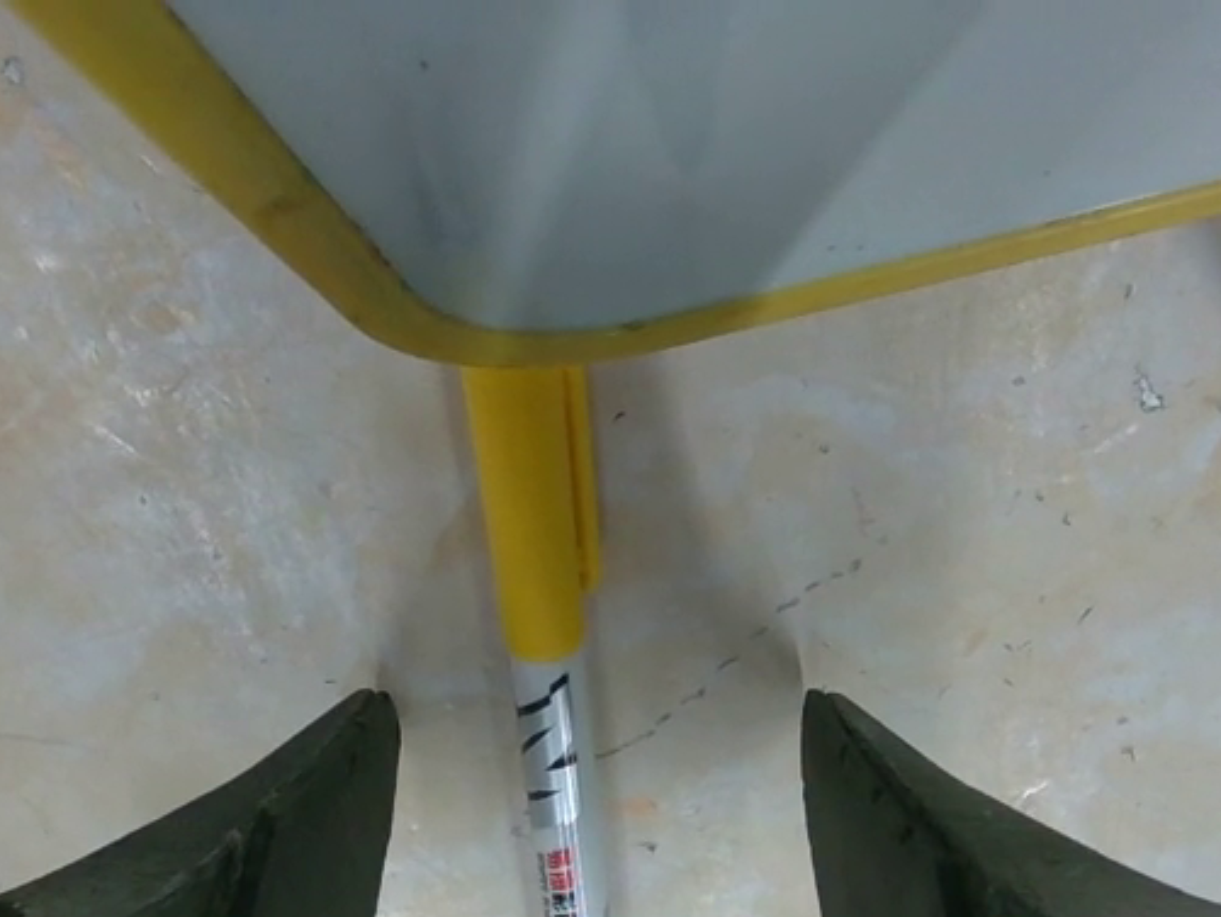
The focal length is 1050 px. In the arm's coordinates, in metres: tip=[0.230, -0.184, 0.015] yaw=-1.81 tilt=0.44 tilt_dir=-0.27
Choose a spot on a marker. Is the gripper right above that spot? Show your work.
Marker: pixel (558, 852)
Spot straight below the gripper: (596, 719)
Gap right in the image: about -0.006 m
Gap up in the image: about -0.021 m
Image right, in the arm's axes = (cos(yaw), sin(yaw)) = (cos(-1.81), sin(-1.81)) = (-0.237, -0.972)
Image up, in the arm's axes = (-sin(yaw), cos(yaw)) = (0.972, -0.237)
Move = gap right * image right + gap up * image up = -0.006 * (-0.237, -0.972) + (-0.021) * (0.972, -0.237) = (-0.019, 0.011) m
Goal = tip + move = (0.230, -0.184) + (-0.019, 0.011) = (0.211, -0.173) m
Distance to move = sqrt((-0.019)^2 + 0.011^2) = 0.022 m
Lined up (within 0.02 m)? 0.022 >= 0.02, so no
